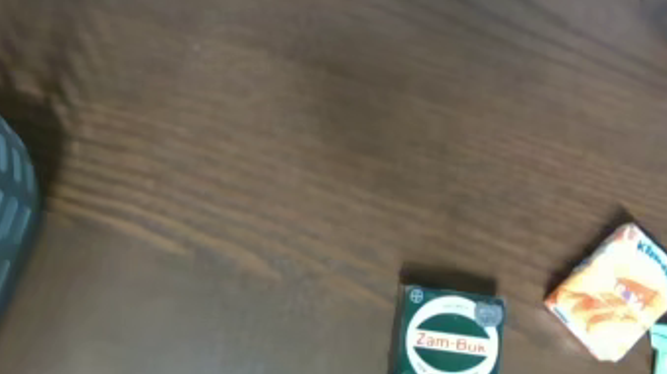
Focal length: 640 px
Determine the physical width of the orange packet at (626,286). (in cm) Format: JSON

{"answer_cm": 7.5}

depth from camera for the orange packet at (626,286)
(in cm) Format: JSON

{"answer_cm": 38.9}

